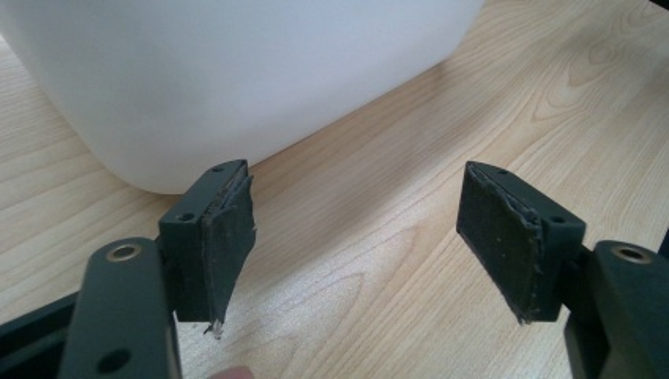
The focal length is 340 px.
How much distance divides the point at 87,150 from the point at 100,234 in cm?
4.7

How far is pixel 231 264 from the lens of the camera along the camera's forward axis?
0.291ft

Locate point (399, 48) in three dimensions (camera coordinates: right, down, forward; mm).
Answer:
(34, -75, 181)

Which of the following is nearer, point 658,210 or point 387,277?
point 387,277

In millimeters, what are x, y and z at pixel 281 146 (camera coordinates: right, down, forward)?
(-26, -22, 171)

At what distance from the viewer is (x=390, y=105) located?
0.222 meters

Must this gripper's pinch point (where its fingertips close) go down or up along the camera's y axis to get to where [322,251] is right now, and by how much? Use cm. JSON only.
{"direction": "down", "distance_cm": 2.6}

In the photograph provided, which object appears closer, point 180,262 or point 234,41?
point 180,262

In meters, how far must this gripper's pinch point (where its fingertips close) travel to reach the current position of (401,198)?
0.075

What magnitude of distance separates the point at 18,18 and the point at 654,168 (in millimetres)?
342

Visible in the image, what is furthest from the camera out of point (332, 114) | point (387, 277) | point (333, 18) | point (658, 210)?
point (658, 210)

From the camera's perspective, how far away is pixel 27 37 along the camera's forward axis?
96mm

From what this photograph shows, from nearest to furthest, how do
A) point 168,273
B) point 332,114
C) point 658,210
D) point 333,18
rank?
point 168,273 < point 333,18 < point 332,114 < point 658,210

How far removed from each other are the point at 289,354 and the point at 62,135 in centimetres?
15.0

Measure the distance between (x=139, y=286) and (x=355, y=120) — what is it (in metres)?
0.166

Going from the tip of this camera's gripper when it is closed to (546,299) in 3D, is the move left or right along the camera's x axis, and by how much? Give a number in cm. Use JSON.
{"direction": "right", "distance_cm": 3.8}

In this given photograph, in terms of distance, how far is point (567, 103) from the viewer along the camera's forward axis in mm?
263

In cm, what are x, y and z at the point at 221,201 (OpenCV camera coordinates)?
(-2.8, 0.3, 8.3)

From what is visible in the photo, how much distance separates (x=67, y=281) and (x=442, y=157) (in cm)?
19.1

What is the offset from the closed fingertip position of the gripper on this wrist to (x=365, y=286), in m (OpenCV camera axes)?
(0.004, 0.041, 0.039)

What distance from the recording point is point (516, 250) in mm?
80

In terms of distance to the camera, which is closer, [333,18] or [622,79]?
[333,18]

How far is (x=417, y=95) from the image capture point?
0.765ft

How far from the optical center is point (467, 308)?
0.504 feet

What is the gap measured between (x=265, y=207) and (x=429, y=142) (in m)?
0.109

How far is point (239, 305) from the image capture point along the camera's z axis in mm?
137

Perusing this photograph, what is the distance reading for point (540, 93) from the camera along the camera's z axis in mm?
264
